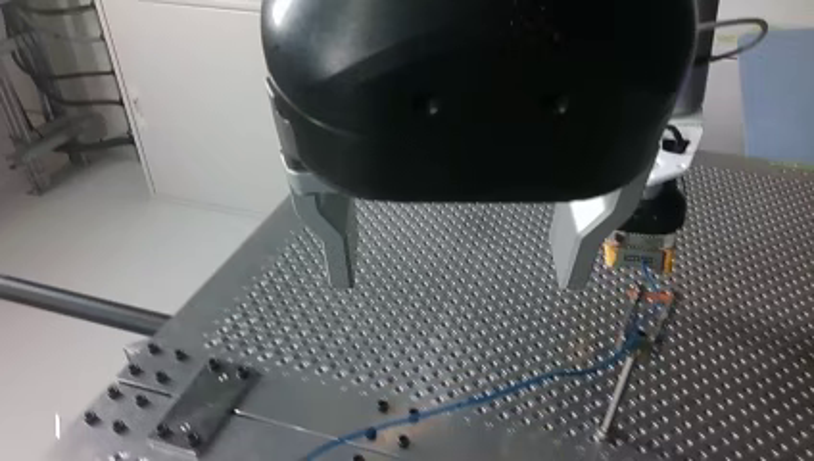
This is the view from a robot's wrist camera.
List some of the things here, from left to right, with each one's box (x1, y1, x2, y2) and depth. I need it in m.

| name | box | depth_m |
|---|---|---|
| black metal bar | [0, 275, 171, 336] | 0.691 |
| black metal bar | [58, 134, 134, 154] | 2.233 |
| white cabinet | [102, 0, 288, 213] | 1.753 |
| metal rod stand | [595, 352, 639, 442] | 0.512 |
| blue panel | [739, 29, 814, 163] | 1.210 |

